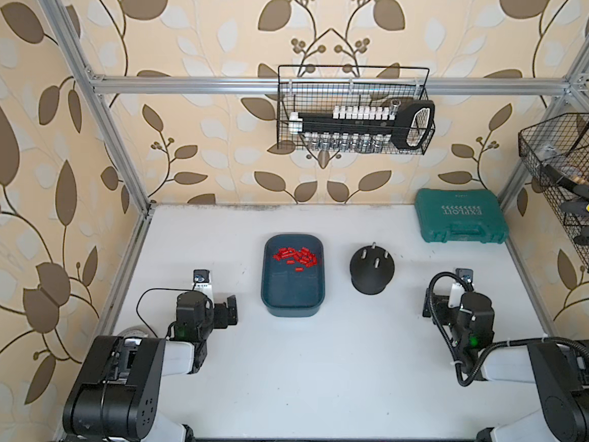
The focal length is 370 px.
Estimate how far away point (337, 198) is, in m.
1.26
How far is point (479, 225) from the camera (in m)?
1.12
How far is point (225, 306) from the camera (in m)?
0.86
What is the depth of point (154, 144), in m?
1.09
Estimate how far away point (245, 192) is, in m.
1.23
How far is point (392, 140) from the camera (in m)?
0.88
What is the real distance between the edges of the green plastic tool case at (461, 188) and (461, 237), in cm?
16.4
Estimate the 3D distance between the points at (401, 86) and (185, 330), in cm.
75.5
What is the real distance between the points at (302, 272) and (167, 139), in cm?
54.8
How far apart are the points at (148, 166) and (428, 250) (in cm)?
89.0
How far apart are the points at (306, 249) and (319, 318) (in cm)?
21.3
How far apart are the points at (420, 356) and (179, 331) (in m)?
0.56
